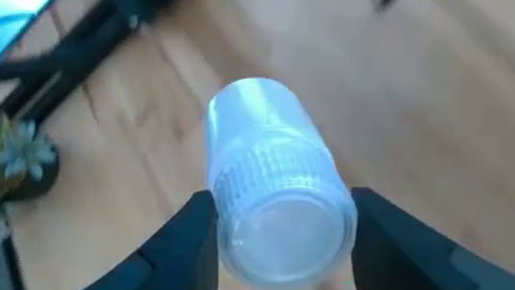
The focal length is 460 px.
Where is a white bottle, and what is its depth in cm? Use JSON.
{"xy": [280, 192], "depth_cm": 9.6}
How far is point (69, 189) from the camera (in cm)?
57.1
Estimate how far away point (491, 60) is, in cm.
37.3
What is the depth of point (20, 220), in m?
0.599
